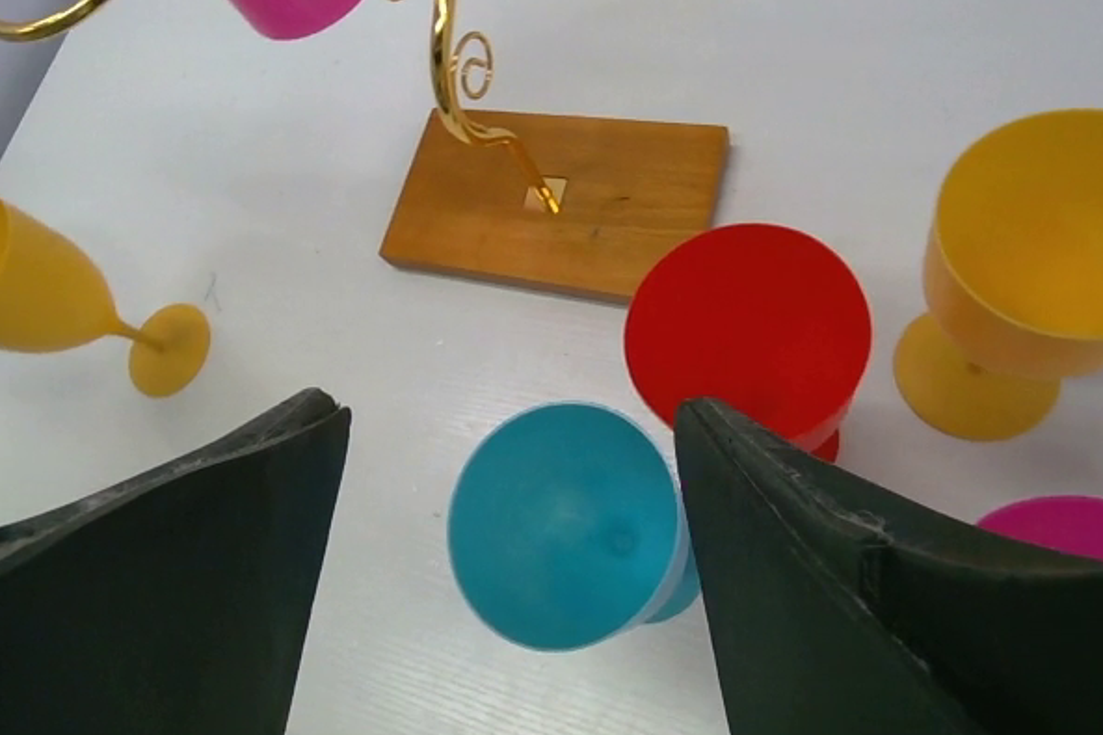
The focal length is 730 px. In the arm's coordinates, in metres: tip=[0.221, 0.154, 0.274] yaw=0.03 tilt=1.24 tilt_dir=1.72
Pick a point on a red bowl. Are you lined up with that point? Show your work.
Red bowl: pixel (750, 317)
Going straight down, the gripper lands at: (642, 491)
Error right in the image ~ 0.049 m
Error up in the image ~ 0.053 m
Image right, in the arm's axes = (cos(yaw), sin(yaw)) = (cos(0.03), sin(0.03)) = (1.000, 0.030)
Image up, in the arm's axes = (-sin(yaw), cos(yaw)) = (-0.030, 1.000)
Move = error right * image right + error up * image up = 0.049 * (1.000, 0.030) + 0.053 * (-0.030, 1.000) = (0.047, 0.054) m
New position = tip + move = (0.221, 0.154) + (0.047, 0.054) = (0.268, 0.208) m
Length of the move = sqrt(0.047**2 + 0.054**2) = 0.072 m
Lined up (within 0.02 m)? 0.072 >= 0.02, so no
